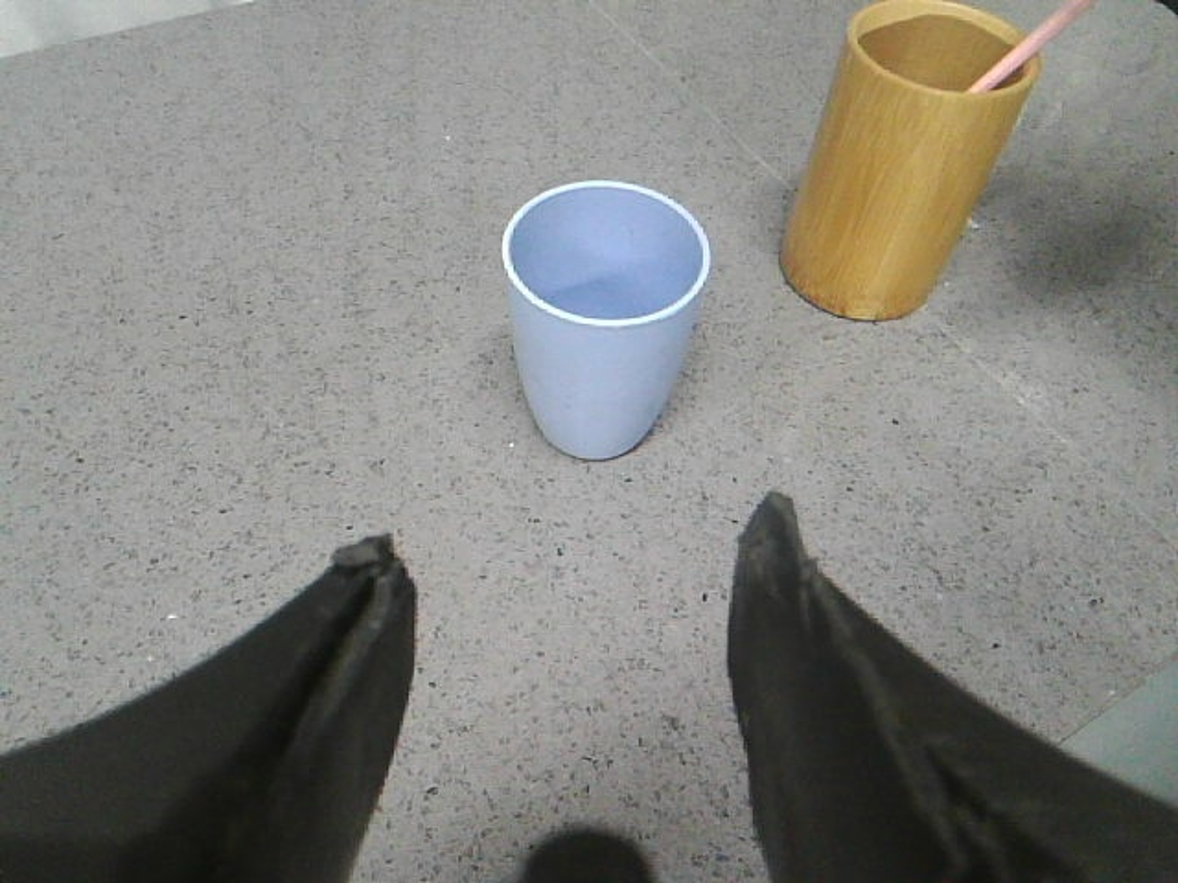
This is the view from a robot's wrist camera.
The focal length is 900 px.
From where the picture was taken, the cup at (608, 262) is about 0.38m away.
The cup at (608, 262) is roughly 0.07m across.
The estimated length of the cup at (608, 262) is 0.11m.
